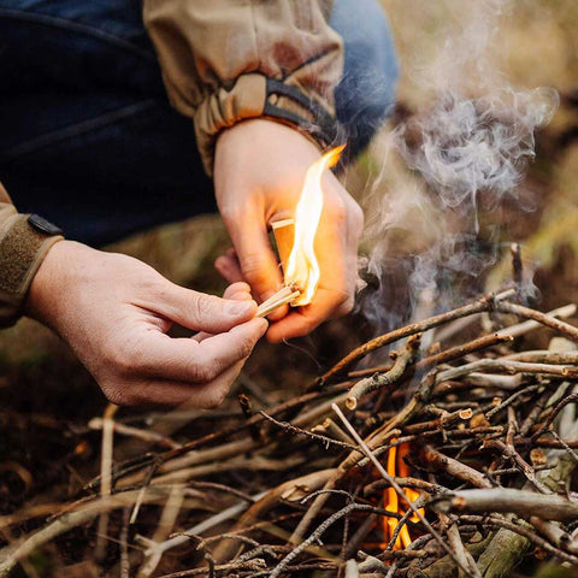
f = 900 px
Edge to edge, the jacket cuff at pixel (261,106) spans 83 mm.
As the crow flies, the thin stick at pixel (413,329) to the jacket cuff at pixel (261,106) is 164 mm.
